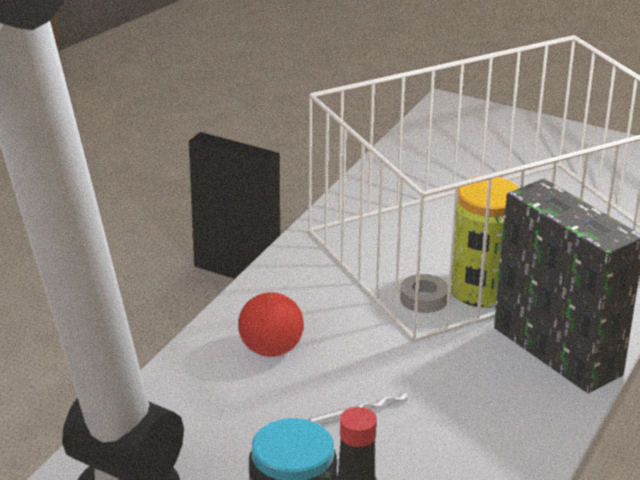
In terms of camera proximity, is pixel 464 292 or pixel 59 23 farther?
pixel 59 23

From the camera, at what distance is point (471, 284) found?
1.790 metres

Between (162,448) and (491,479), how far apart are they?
36.4 centimetres

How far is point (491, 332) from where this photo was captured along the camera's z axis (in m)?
1.767

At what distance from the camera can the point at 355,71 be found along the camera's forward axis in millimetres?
4216

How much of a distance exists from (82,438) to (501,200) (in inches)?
24.20

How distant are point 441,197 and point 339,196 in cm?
17.4

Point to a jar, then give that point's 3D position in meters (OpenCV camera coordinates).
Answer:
(474, 241), at (0.190, 0.002, 1.756)

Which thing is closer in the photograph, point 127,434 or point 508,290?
point 127,434

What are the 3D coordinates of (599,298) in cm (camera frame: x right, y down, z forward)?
(31.2, 6.5, 159.5)

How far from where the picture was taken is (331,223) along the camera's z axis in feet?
6.461

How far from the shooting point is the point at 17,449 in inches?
108.93

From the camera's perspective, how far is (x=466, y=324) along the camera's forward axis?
177.4 centimetres

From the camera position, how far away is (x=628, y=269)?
159.9cm

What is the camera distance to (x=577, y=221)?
161.6cm

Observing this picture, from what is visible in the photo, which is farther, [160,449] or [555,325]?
[555,325]

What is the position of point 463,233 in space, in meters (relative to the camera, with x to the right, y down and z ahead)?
(0.177, -0.008, 1.762)

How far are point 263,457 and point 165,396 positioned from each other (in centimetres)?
33.8
